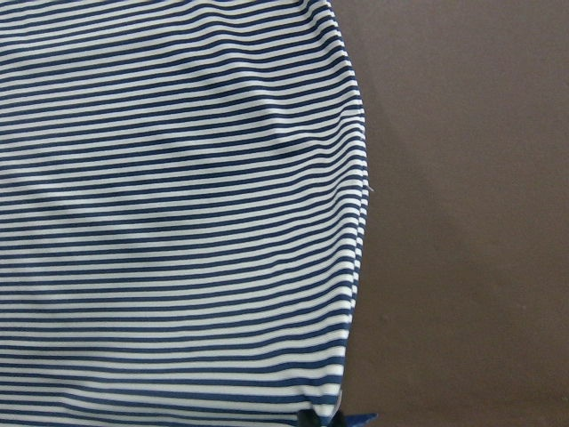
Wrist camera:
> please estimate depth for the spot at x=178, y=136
About 26.7 centimetres from the camera.
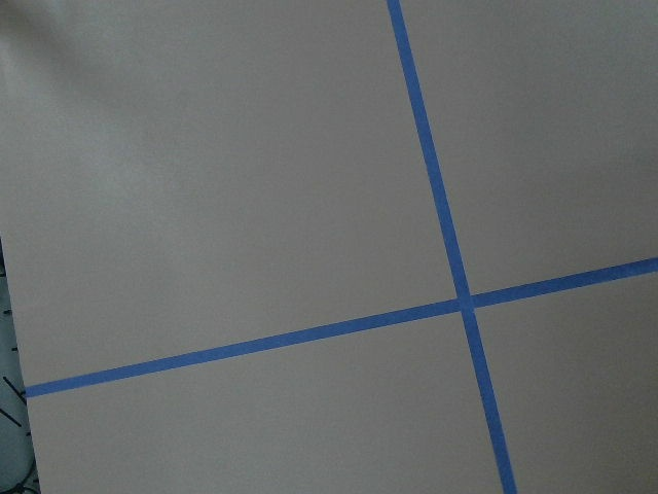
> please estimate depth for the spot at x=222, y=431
About 40.0 centimetres from the camera.
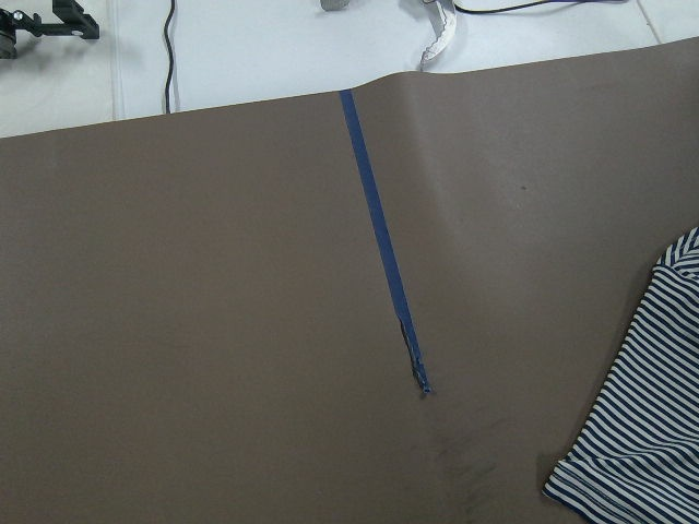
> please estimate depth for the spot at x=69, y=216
About 37.3 centimetres from the camera.
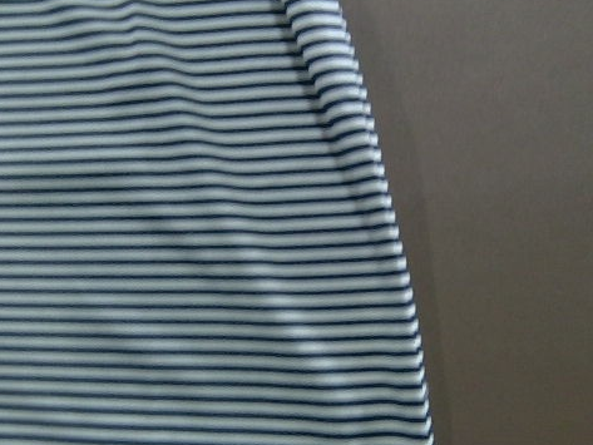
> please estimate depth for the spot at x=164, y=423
About 24.2 centimetres from the camera.
